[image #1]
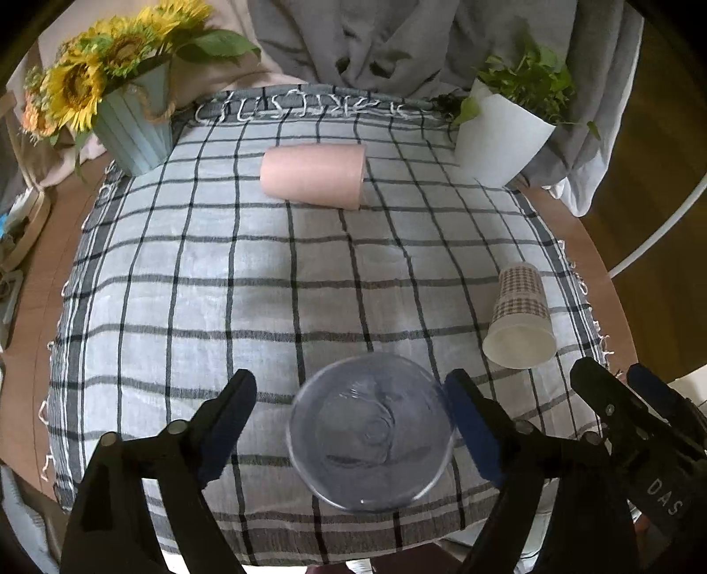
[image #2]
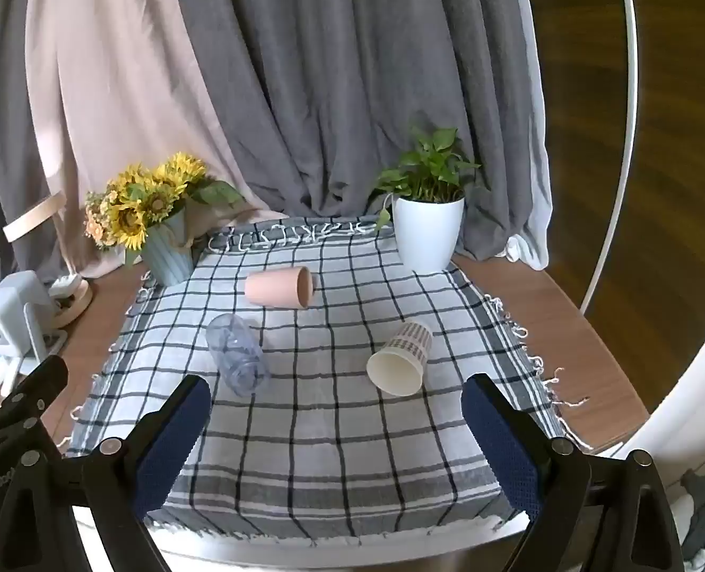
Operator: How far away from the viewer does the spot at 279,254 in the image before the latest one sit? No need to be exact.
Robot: Approx. 26cm.
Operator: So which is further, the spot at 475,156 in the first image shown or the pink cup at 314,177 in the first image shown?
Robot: The spot at 475,156 in the first image shown.
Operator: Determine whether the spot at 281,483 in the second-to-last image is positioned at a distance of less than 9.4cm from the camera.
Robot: No.
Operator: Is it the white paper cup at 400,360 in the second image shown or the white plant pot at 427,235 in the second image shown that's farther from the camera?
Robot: The white plant pot.
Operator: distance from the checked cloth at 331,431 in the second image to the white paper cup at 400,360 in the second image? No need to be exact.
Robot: Approx. 12cm.
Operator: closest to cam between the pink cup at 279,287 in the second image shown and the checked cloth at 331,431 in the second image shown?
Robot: The checked cloth.
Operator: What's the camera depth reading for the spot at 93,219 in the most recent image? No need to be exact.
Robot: Approx. 46cm.
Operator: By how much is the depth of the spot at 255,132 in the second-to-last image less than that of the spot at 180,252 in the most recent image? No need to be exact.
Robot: 28cm.
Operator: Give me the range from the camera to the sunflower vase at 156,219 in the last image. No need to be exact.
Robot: Approx. 49cm.
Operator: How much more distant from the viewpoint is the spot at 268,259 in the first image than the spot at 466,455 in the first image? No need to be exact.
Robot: Approx. 6cm.
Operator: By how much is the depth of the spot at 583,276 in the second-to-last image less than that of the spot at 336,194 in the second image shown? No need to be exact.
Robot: 39cm.
